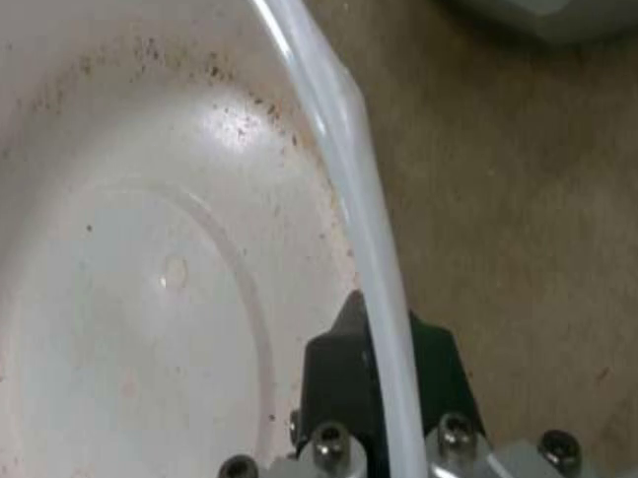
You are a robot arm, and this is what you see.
**Question:** Need the closer of the surface at (551, 292) and the surface at (59, 337) to the camera.
**Answer:** the surface at (59, 337)

**Question:** Is the surface at (187, 179) less than 10 cm from the camera?
**Answer:** no

**Question:** Would you say the surface at (543, 116) sits under 100 cm away from the camera?
**Answer:** yes

**Question:** what is distance between the surface at (187, 179) and the surface at (188, 262)
(Unit: cm)
**Answer:** ~2.3 cm

**Question:** Tell me the distance from the viewpoint to the surface at (61, 468). (Unit: cm)
**Answer:** ~18.1 cm

